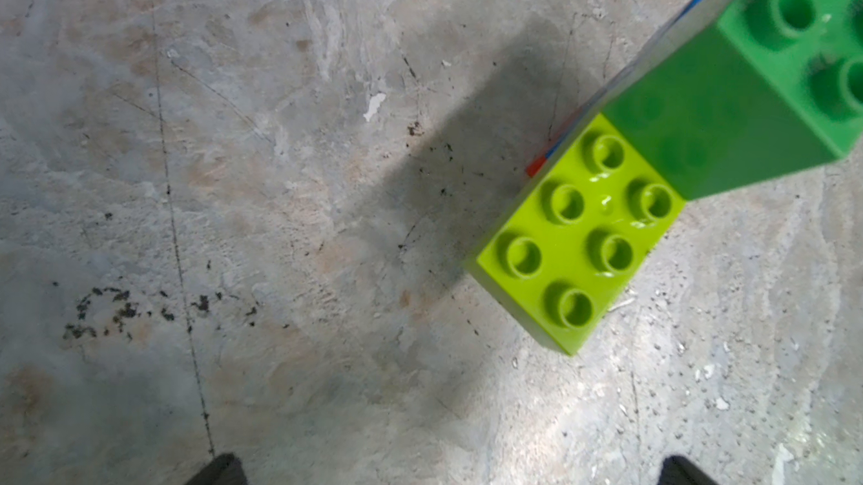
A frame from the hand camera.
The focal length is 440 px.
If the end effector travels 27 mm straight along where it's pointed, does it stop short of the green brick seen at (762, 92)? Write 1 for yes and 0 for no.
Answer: 0
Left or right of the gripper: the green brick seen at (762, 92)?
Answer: Right
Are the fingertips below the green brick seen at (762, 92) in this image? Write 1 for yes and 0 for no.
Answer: 1
